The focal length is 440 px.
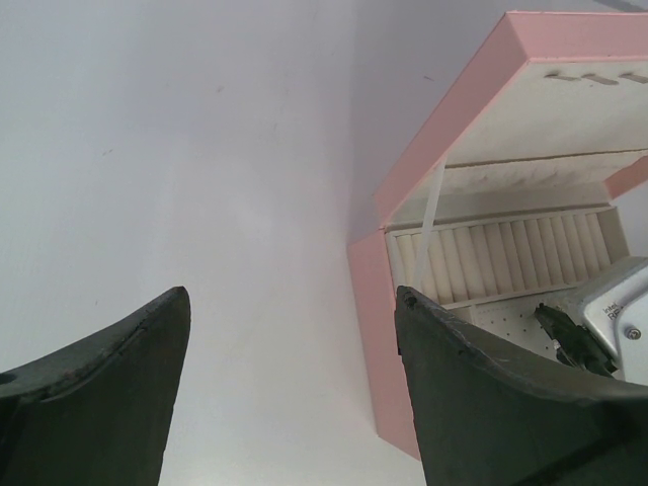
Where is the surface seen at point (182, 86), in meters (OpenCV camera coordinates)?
(-0.131, -0.145, 0.395)

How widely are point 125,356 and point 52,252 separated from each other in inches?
11.99

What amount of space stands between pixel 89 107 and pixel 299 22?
8.75 inches

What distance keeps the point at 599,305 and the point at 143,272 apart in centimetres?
31.4

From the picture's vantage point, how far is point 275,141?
41.1 cm

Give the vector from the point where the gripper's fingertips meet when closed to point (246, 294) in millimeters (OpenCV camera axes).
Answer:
(-57, 26, 227)

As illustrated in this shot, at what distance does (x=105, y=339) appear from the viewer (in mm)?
95

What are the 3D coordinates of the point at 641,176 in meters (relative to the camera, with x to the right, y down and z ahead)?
(0.263, -0.055, 0.377)

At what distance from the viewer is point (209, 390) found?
352mm

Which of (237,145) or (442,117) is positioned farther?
(237,145)

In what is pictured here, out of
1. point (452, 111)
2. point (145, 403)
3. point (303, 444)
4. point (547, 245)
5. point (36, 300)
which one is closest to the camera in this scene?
point (145, 403)

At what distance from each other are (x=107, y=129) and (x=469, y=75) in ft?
0.986

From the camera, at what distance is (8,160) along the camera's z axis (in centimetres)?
34.0

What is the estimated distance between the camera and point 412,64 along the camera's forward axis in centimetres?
47.2

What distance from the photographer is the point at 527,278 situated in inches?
14.90

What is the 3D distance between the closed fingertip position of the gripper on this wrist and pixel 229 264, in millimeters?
239

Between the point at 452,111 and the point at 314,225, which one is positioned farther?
the point at 314,225

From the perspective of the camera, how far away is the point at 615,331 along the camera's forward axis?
0.648ft

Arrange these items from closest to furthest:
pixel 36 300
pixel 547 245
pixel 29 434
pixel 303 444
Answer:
pixel 29 434
pixel 36 300
pixel 303 444
pixel 547 245

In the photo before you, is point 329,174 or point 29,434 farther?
point 329,174

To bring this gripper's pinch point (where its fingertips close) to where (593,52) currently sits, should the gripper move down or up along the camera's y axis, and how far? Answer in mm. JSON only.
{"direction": "up", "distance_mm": 102}

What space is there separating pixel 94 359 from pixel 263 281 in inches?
11.79

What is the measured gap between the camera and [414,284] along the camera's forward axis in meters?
0.345

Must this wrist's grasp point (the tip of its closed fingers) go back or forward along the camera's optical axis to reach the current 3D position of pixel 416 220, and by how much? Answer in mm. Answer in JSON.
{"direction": "forward", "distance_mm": 198}

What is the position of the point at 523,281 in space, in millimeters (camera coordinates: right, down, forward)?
(168, 33, 377)

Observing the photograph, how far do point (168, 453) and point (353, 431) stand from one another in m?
0.155

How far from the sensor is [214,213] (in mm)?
381
